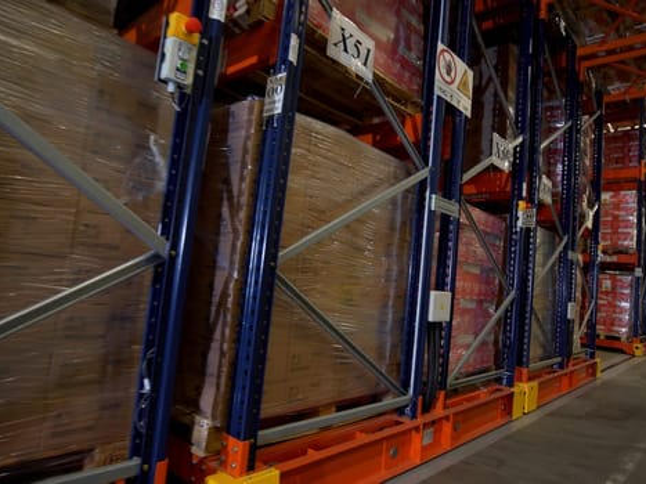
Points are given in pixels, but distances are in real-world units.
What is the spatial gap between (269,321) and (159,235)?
0.57m

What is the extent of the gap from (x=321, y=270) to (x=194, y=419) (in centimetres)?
91

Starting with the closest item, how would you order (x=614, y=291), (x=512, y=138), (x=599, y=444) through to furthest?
(x=599, y=444) → (x=512, y=138) → (x=614, y=291)

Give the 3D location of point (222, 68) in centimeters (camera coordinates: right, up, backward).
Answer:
(-57, 99, -253)

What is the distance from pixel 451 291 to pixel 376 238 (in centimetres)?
85

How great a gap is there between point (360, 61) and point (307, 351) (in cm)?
159

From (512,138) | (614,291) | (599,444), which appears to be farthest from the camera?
(614,291)

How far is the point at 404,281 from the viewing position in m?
2.88

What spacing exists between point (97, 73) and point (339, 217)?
1194 millimetres

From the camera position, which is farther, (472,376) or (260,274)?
(472,376)

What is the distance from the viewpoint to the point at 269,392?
2.07 m

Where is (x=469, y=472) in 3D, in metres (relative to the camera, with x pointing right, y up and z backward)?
(0.92, -1.45, -2.64)

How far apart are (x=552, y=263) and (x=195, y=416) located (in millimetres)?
4252

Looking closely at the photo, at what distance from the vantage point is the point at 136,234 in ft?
5.62

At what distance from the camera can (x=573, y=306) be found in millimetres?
4955

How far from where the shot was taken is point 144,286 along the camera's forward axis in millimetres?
1901

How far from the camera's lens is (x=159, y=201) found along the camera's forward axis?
1.96 m

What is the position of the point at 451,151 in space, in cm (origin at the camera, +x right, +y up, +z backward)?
(99, 69, -324)

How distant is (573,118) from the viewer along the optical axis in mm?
5056

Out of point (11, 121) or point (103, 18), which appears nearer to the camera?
point (11, 121)

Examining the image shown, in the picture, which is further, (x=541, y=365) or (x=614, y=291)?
(x=614, y=291)

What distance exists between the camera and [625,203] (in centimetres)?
843

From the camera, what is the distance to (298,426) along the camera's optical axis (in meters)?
2.12
